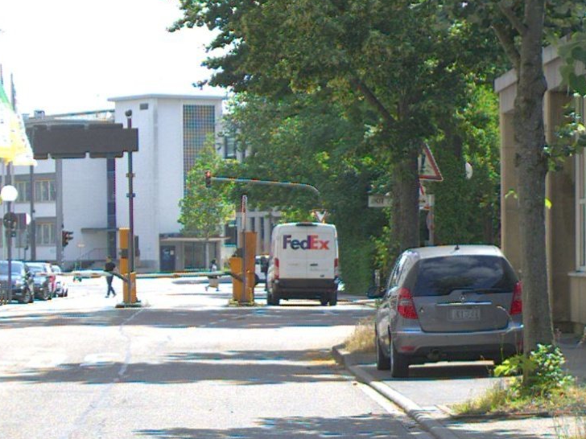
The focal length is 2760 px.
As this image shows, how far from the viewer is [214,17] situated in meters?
79.1

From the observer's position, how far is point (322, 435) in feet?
76.5

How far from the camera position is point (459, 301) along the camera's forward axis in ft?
109

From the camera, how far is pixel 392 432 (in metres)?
23.8
